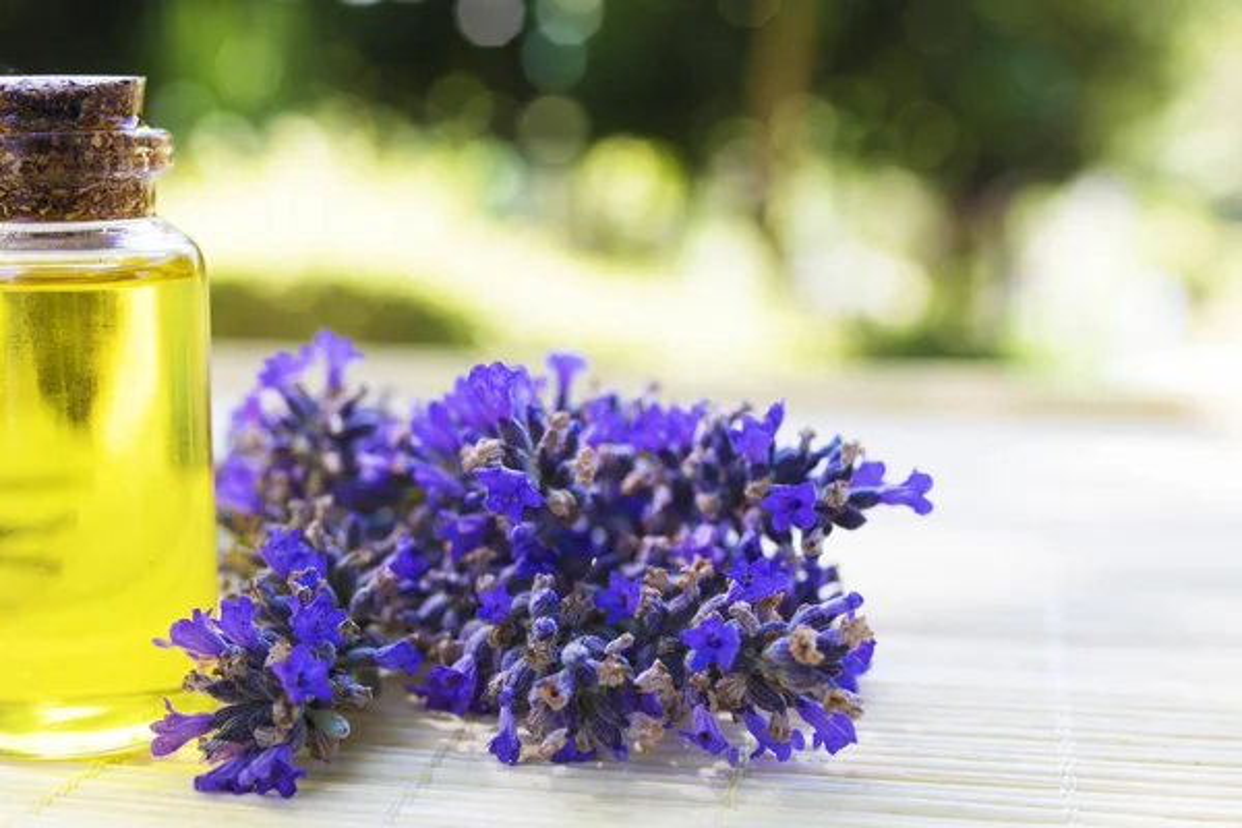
* **direct distance the lavender bouquet located at (524,574)–the spot at (617,481) (meters):** 0.018
* **viewer distance to the lavender bouquet (meters):** 0.241
* **distance from camera to the purple flower located at (491,396) (meters):** 0.239
* **the spot at (156,677) depth from viewpoint (meters):** 0.239
* **range to the spot at (1023,665) (meters):** 0.274
* **sensor-to-spot at (462,574) distance (meters):** 0.251
* **the spot at (617,481) depth (from camera) (meters):** 0.253
